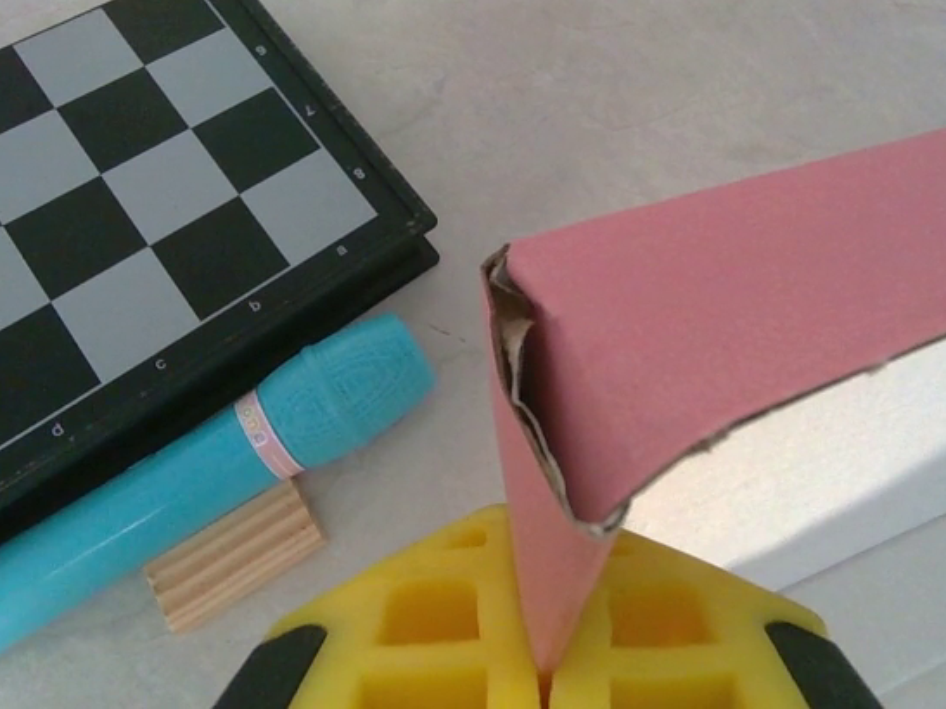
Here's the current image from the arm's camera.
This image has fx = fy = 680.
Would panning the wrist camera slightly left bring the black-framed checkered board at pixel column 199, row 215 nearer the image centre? yes
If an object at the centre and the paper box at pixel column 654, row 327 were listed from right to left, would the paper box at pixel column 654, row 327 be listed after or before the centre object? before
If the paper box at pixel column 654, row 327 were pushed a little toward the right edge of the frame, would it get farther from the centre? yes
